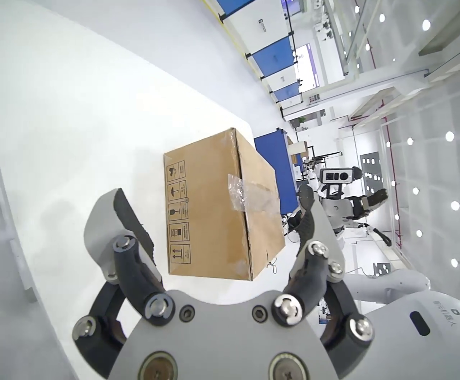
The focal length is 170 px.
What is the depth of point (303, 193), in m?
0.32
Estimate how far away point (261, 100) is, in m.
4.30
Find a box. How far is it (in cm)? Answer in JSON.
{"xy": [224, 217], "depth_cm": 27.7}
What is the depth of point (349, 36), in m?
4.96
